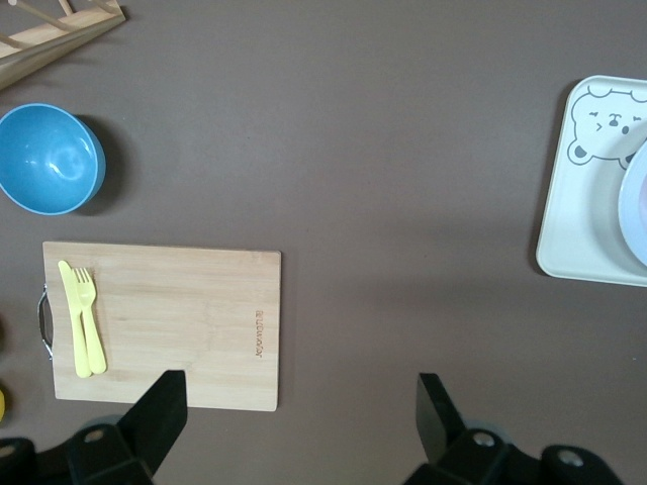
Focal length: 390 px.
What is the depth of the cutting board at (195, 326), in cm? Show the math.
Physical size ≈ 32.5 cm
Endpoints: (53, 320), (278, 331)
Size in pixels = sqrt((278 - 53)^2 + (331 - 320)^2) = 225 px
Depth = focal length * physical size / size in pixels = 390 * 32.5 / 225 = 56.3 cm
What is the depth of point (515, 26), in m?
0.500
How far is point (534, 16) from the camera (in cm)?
49.8
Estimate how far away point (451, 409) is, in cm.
12.2
